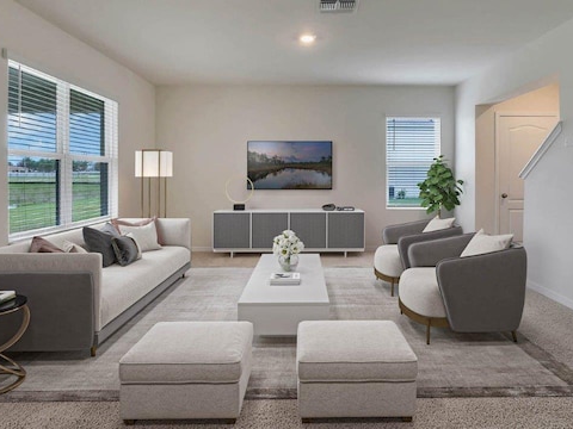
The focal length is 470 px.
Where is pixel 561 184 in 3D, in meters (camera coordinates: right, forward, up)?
(2.63, 4.36, 0.29)

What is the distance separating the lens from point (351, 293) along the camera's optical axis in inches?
188

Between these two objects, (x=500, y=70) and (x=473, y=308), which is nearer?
(x=473, y=308)

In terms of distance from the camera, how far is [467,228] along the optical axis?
6907mm

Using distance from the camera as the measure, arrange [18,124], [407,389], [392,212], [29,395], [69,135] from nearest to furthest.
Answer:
[407,389] < [29,395] < [18,124] < [69,135] < [392,212]

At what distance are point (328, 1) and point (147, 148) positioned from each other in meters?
4.33

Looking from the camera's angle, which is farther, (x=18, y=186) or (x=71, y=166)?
(x=71, y=166)

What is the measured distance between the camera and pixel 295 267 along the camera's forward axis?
444 cm

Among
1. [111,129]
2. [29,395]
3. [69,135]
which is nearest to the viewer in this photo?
[29,395]

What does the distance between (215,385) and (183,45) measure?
13.7ft

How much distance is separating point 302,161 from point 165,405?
5.72 m

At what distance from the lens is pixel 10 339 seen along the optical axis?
10.1 ft

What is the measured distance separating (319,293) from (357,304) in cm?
98

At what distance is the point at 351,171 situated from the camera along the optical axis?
7.61 metres

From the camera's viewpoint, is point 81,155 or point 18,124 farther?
point 81,155

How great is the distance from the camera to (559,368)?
2827 mm

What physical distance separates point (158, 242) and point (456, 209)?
4590 millimetres

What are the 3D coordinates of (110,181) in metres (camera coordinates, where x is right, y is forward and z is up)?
(-2.25, 6.14, 0.42)

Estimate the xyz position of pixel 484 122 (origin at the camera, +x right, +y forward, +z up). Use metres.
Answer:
(2.81, 6.55, 1.32)

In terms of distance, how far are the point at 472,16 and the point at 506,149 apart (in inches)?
115

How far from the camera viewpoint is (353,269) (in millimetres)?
6015

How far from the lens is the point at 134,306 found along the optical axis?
393 cm

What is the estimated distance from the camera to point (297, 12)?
13.8 feet
